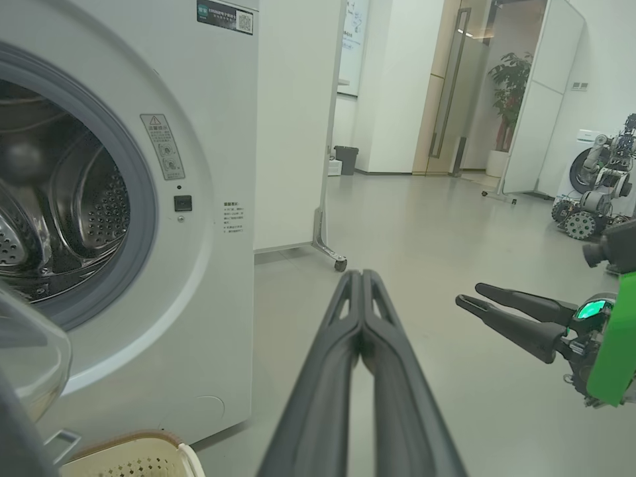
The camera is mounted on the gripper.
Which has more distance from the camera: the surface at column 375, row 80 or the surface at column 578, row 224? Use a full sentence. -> As for the surface at column 578, row 224 and the surface at column 375, row 80, the farther away is the surface at column 375, row 80.
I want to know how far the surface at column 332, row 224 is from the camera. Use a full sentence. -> The surface at column 332, row 224 appears at a camera distance of 1.89 m.
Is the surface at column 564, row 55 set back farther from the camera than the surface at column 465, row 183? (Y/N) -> N
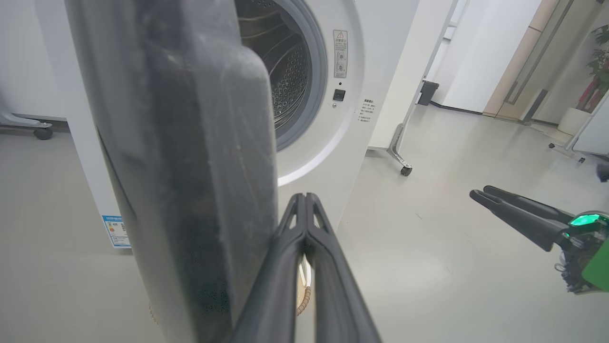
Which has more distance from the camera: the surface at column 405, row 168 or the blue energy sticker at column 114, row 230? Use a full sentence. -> As for the blue energy sticker at column 114, row 230 and the surface at column 405, row 168, the farther away is the surface at column 405, row 168.
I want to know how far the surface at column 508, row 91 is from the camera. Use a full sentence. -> The surface at column 508, row 91 appears at a camera distance of 3.04 m.
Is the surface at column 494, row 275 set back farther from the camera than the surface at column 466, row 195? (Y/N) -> N
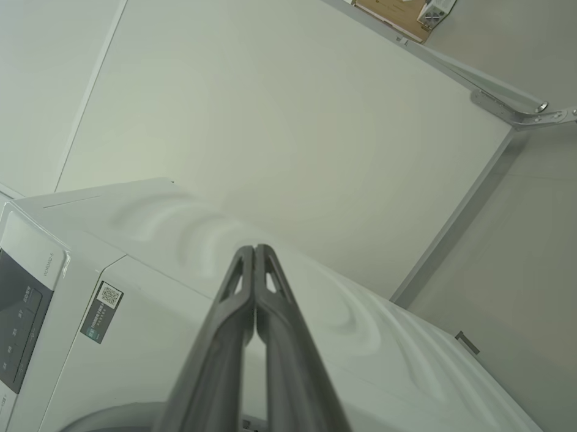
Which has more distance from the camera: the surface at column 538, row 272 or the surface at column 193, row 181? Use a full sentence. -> As for the surface at column 193, row 181 and the surface at column 538, row 272, the farther away is the surface at column 193, row 181.
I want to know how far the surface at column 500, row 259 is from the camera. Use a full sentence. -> The surface at column 500, row 259 appears at a camera distance of 0.79 m.
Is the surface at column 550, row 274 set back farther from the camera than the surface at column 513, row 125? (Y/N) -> N
